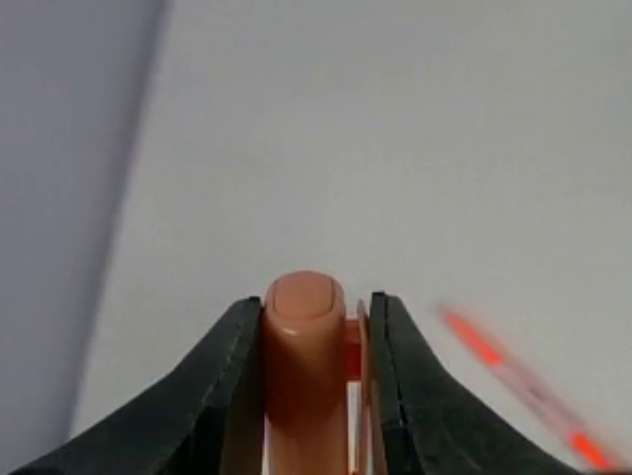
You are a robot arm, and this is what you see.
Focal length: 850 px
What is the depth value of pixel 448,52?
About 17.8 in.

What is the depth value of pixel 519,327?
About 14.8 in.

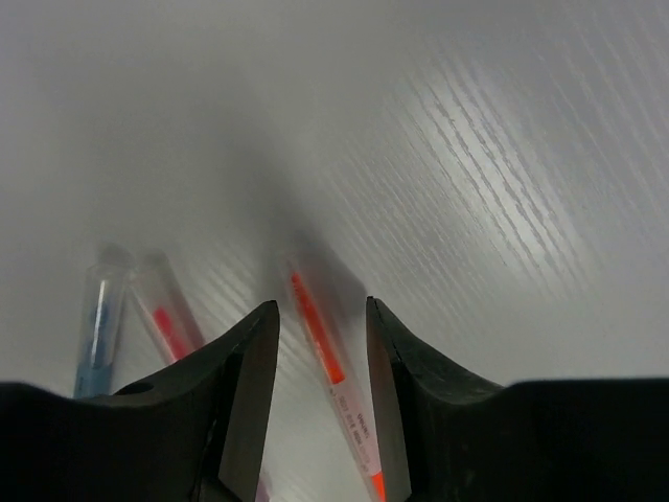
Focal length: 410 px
What is the depth value of pixel 222,25?
About 4.9 in.

What is the depth value of pixel 337,426?
About 6.8 in.

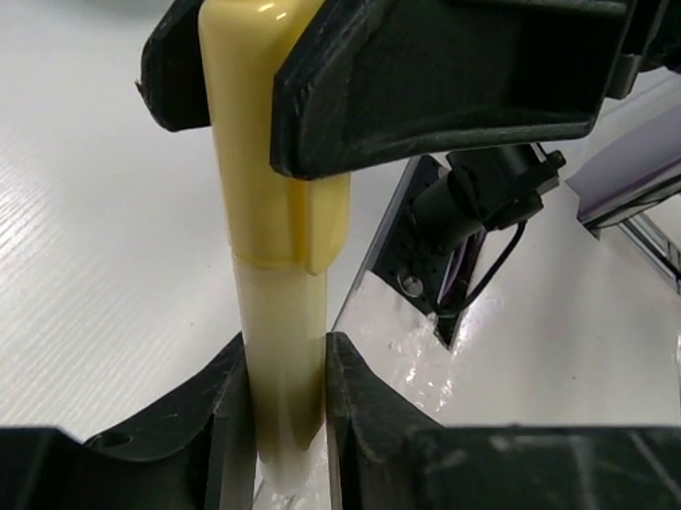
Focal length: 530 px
What is the depth value of pixel 285,147?
About 2.5 in.

What is the depth value of pixel 653,139?
About 27.9 in.

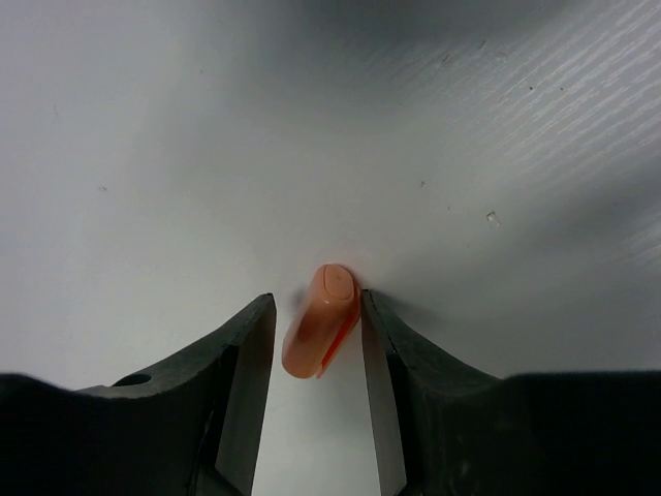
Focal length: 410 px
What is the depth value of pixel 399,131?
About 5.0 in.

What is the depth value of pixel 572,16?
About 3.9 in.

